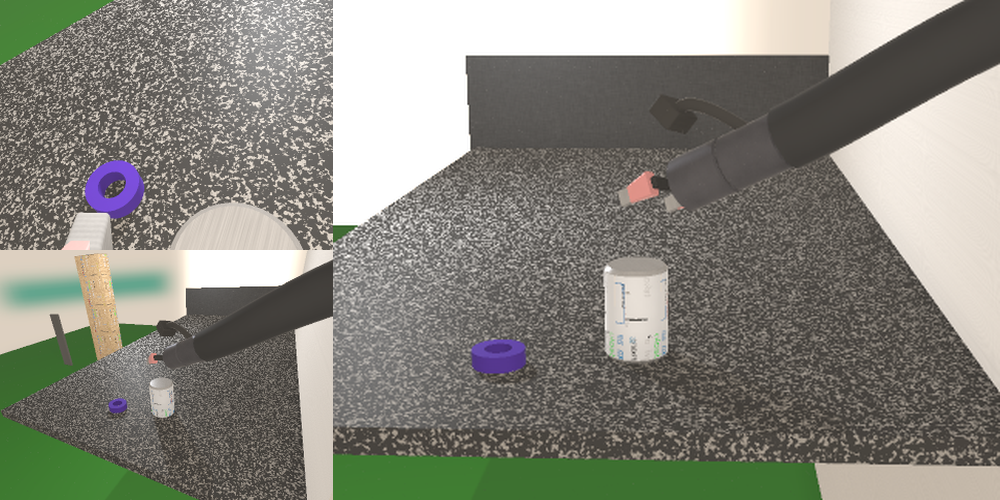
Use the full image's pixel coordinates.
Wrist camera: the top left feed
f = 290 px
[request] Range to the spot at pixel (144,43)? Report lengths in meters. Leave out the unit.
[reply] 0.493
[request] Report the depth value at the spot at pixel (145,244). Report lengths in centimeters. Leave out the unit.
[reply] 27.7
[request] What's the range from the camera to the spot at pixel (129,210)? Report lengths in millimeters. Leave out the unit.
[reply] 298
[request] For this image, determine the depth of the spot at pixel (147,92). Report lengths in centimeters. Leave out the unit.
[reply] 41.6
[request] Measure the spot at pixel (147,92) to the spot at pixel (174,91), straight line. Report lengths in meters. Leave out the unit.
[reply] 0.039
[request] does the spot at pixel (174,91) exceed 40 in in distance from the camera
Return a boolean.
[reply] false
